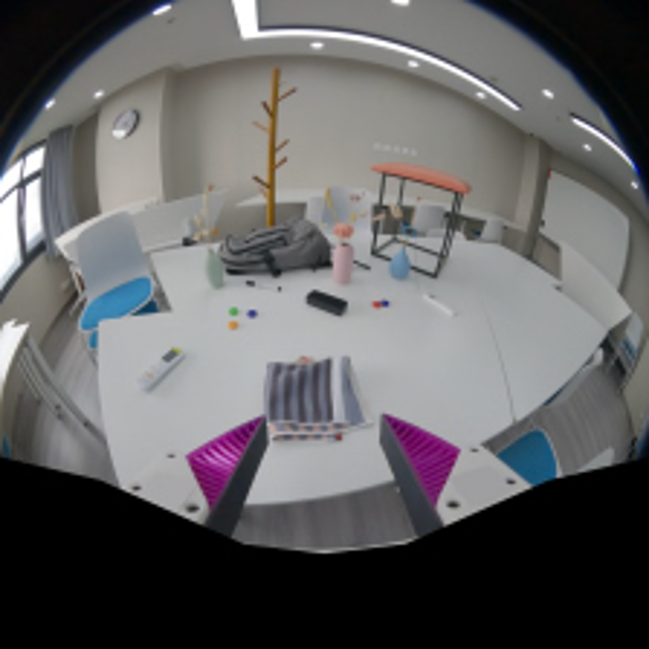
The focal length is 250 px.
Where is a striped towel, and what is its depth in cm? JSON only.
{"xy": [320, 401], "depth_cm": 52.3}
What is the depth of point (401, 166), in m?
0.84
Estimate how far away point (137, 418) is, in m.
0.43
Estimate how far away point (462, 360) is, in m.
0.66
